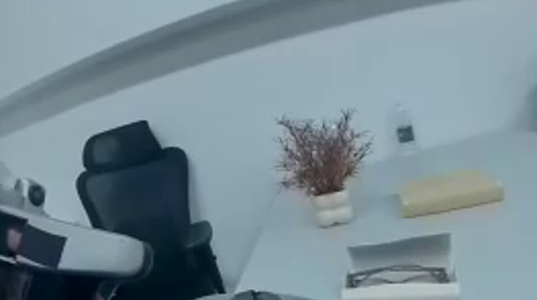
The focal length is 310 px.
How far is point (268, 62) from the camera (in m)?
1.269
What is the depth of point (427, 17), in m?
1.143
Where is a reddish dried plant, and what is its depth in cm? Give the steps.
Location: (321, 154)
Edges: (277, 158), (371, 149)
Span in the image = sqrt((371 - 277)^2 + (158 - 149)^2) = 94 px
Real span ≈ 22.4 cm
Distance from the camera = focal length * real span / span in the image = 310 * 22.4 / 94 = 73.9 cm
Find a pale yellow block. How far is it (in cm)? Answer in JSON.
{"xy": [466, 186], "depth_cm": 60.6}
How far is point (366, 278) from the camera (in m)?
0.431
